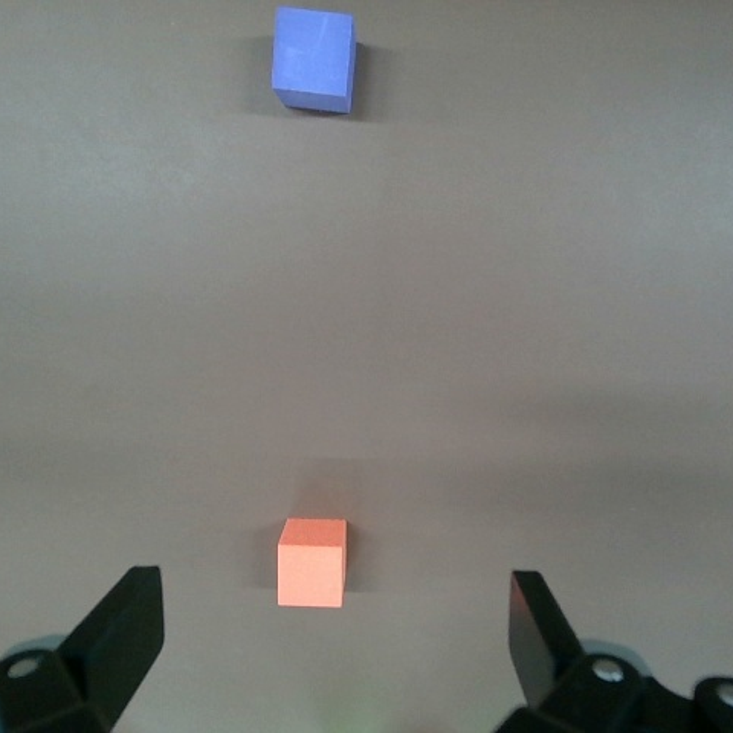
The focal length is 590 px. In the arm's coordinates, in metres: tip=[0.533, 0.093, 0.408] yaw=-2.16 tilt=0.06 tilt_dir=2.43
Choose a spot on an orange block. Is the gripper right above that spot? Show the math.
Orange block: pixel (310, 561)
Going straight down, the gripper lands at: (368, 357)
Gap right in the image ≈ -0.054 m
Gap up in the image ≈ -0.180 m
Image right, in the arm's axes = (cos(yaw), sin(yaw)) = (cos(-2.16), sin(-2.16)) = (-0.556, -0.831)
Image up, in the arm's axes = (-sin(yaw), cos(yaw)) = (0.831, -0.556)
Move = gap right × image right + gap up × image up = -0.054 × (-0.556, -0.831) + (-0.180) × (0.831, -0.556) = (-0.120, 0.145) m
Target = tip + move = (0.533, 0.093) + (-0.120, 0.145) = (0.413, 0.238) m
Distance to move = √((-0.120)² + 0.145²) = 0.188 m
Lined up (within 0.02 m)? 0.188 ≥ 0.02, so no
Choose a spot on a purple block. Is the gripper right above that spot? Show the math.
Purple block: pixel (310, 58)
Going straight down, the gripper lands at: (368, 357)
Gap right in the image ≈ -0.040 m
Gap up in the image ≈ 0.247 m
Image right, in the arm's axes = (cos(yaw), sin(yaw)) = (cos(-2.16), sin(-2.16)) = (-0.556, -0.831)
Image up, in the arm's axes = (-sin(yaw), cos(yaw)) = (0.831, -0.556)
Move = gap right × image right + gap up × image up = -0.040 × (-0.556, -0.831) + 0.247 × (0.831, -0.556) = (0.227, -0.104) m
Target = tip + move = (0.533, 0.093) + (0.227, -0.104) = (0.760, -0.011) m
Distance to move = √(0.227² + (-0.104)²) = 0.250 m
Lined up (within 0.02 m)? 0.250 ≥ 0.02, so no
